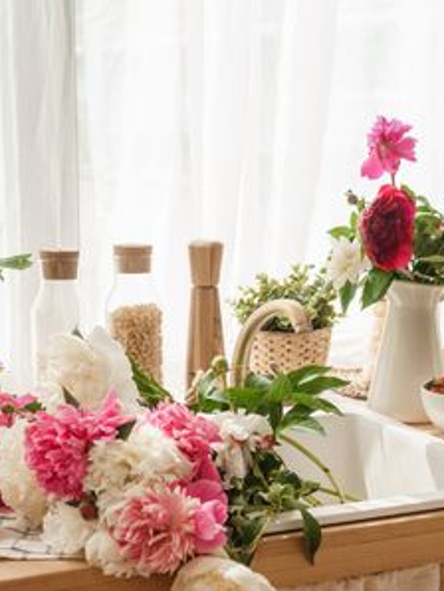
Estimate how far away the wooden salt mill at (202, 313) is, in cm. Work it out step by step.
Opposite edges: (191, 242), (190, 387)
Real span ≈ 20.8 cm
Span in the image = √((191 - 190)² + (387 - 242)²) = 145 px
Focal length ≈ 1070 px
Distance from the camera = focal length · real span / span in the image = 1070 · 20.8 / 145 = 153.5 cm
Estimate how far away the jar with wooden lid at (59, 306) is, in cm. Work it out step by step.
Opposite edges: (42, 249), (42, 378)
Real span ≈ 17.0 cm
Span in the image = 378 - 249 = 129 px
Distance from the camera = focal length · real span / span in the image = 1070 · 17.0 / 129 = 141.0 cm
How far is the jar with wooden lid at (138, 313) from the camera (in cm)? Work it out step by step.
Opposite edges: (146, 244), (146, 374)
Real span ≈ 17.6 cm
Span in the image = 374 - 244 = 130 px
Distance from the camera = focal length · real span / span in the image = 1070 · 17.6 / 130 = 144.9 cm
